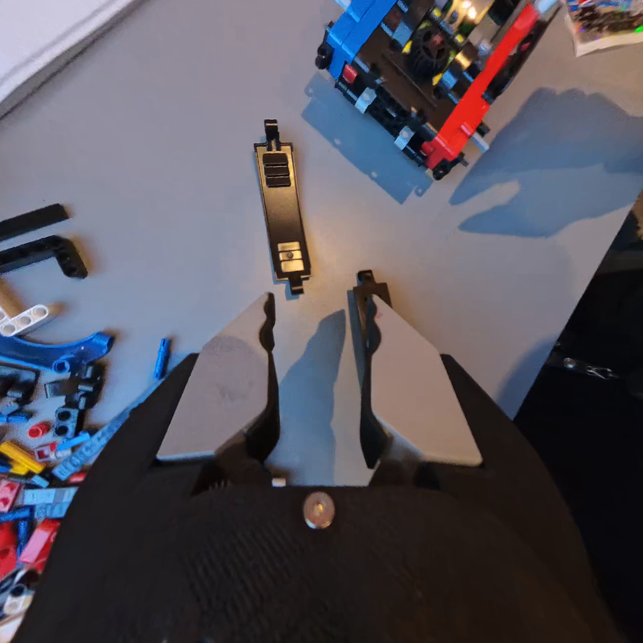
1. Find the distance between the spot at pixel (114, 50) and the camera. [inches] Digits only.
5.9
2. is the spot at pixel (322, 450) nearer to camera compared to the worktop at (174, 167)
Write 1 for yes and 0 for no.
0
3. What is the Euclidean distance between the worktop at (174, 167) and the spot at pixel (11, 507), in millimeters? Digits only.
208
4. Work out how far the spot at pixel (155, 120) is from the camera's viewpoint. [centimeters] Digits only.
15.7
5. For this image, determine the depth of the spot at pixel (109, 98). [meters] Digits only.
0.151
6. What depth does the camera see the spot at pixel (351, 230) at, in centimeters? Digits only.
18.6
